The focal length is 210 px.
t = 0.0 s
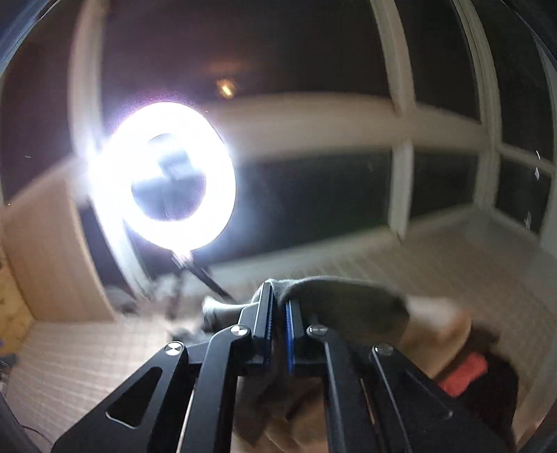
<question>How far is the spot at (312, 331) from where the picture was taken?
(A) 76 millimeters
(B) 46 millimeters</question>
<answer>(A)</answer>
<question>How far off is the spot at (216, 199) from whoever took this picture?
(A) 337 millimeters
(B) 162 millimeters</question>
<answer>(A)</answer>
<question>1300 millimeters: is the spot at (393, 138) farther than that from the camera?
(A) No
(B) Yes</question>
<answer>(A)</answer>
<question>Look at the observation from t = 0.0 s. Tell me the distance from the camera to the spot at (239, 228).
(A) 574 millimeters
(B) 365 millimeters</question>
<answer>(A)</answer>
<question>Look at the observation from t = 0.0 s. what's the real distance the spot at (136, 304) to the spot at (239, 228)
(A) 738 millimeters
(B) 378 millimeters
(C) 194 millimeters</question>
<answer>(B)</answer>
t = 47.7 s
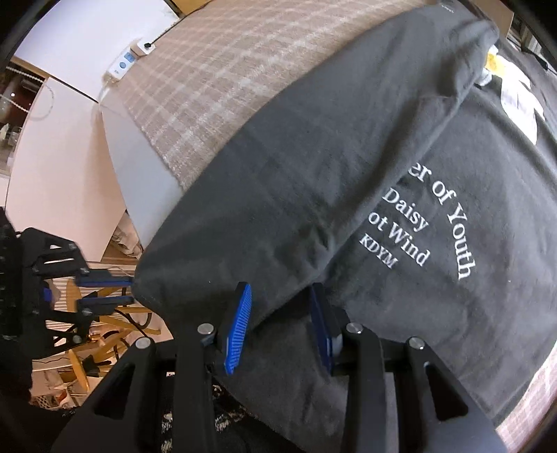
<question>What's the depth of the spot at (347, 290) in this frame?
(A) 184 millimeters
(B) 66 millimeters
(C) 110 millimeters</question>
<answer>(C)</answer>
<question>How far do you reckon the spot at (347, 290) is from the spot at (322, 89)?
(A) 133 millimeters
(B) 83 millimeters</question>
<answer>(A)</answer>
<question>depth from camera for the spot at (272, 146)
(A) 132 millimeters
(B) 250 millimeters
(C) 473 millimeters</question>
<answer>(A)</answer>
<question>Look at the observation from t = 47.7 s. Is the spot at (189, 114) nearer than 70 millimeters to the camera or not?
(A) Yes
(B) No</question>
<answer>(B)</answer>
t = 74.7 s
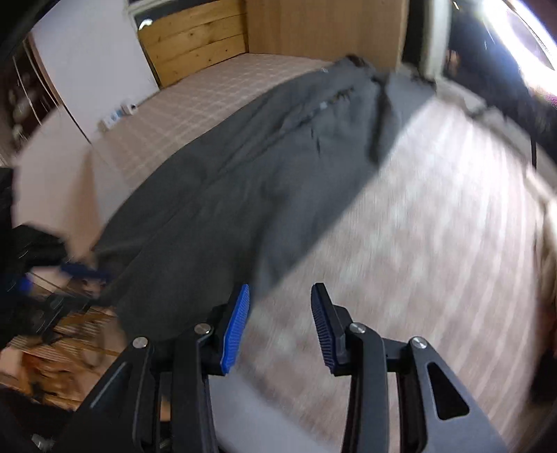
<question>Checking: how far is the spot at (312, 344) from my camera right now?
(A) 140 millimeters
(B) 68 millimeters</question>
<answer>(A)</answer>
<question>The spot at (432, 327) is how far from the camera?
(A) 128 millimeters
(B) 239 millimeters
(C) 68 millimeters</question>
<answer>(A)</answer>
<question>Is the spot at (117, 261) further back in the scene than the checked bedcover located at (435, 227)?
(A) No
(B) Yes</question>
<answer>(B)</answer>
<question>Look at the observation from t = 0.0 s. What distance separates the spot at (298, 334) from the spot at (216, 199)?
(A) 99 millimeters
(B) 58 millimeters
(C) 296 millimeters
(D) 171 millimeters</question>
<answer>(C)</answer>
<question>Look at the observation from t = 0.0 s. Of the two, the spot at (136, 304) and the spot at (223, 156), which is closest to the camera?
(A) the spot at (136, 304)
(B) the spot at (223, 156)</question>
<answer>(B)</answer>
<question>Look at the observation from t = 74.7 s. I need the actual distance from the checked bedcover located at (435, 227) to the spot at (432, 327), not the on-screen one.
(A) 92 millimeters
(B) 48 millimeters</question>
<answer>(A)</answer>
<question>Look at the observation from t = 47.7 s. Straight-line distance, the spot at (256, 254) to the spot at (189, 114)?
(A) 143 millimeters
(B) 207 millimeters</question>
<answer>(A)</answer>
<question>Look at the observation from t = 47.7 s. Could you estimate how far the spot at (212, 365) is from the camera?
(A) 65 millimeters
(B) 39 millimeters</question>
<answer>(A)</answer>
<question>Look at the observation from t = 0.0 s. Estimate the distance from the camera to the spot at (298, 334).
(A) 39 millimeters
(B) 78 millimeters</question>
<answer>(B)</answer>
